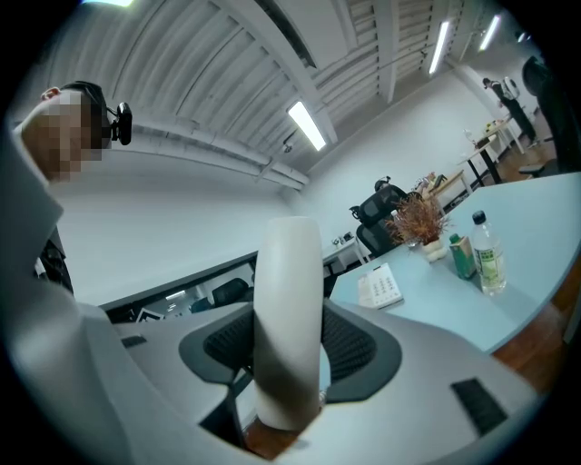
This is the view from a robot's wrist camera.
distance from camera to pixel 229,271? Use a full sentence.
The range from the camera to pixel 229,271 is 1.74 meters.
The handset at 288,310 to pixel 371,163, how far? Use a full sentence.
The estimated distance from pixel 371,163 to the handset at 288,310 is 3.46 meters.
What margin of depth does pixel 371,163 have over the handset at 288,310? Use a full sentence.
The depth gap between the handset at 288,310 and the farther pixel 371,163 is 2.51 meters.
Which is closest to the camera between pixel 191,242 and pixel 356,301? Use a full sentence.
In this photo, of pixel 191,242 and pixel 356,301, the one closer to the camera is pixel 356,301.
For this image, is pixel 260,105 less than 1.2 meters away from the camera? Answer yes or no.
No.
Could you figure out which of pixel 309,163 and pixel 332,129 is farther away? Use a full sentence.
Between pixel 309,163 and pixel 332,129, the greater distance from the camera belongs to pixel 309,163.
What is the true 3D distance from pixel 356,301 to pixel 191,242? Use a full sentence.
The distance separating pixel 356,301 and pixel 191,242 is roughly 1.49 meters.
